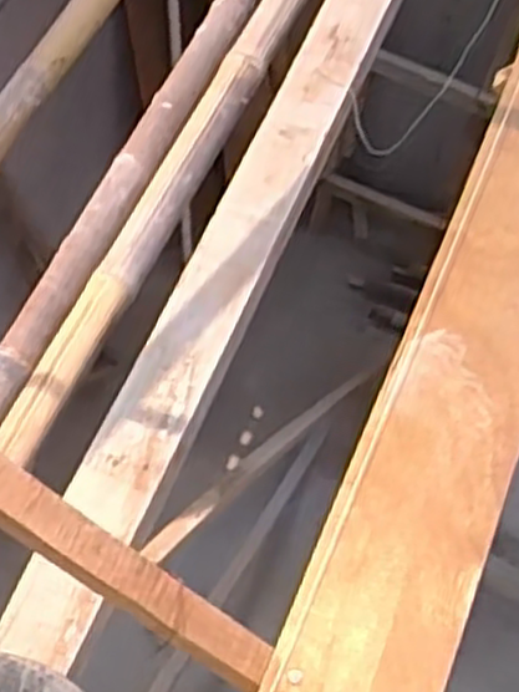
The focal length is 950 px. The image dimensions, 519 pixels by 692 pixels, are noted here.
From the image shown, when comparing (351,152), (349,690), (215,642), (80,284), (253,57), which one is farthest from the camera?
(351,152)

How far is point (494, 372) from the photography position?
2.297 ft

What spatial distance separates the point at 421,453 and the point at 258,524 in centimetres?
197.7

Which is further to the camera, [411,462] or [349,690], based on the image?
[411,462]

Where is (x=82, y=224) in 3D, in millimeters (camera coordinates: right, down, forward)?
(-243, -166, 1286)

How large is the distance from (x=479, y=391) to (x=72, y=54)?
39.30 inches

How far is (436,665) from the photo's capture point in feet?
1.955

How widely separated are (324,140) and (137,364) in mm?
409

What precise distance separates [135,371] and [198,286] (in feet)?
0.451

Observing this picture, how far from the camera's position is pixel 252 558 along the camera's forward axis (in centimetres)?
256.7

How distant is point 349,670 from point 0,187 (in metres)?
1.845

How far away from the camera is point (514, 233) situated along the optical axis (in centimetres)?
75.6

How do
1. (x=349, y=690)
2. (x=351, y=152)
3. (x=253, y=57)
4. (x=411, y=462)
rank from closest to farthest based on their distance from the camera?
(x=349, y=690), (x=411, y=462), (x=253, y=57), (x=351, y=152)

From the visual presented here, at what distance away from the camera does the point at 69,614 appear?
1035 mm

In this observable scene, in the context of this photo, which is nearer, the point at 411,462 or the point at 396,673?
the point at 396,673

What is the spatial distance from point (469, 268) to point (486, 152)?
10.5 centimetres

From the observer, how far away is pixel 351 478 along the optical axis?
0.657 m

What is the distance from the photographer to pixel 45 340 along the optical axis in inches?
47.96

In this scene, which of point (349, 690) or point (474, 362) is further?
point (474, 362)

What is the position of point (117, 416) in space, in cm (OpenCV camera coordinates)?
(-17.6, 8.7, 115.6)

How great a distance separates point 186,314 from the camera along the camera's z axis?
4.022 ft

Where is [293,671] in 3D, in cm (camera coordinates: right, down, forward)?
(2.0, 20.4, 59.0)

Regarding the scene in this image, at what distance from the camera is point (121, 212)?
130.0 centimetres
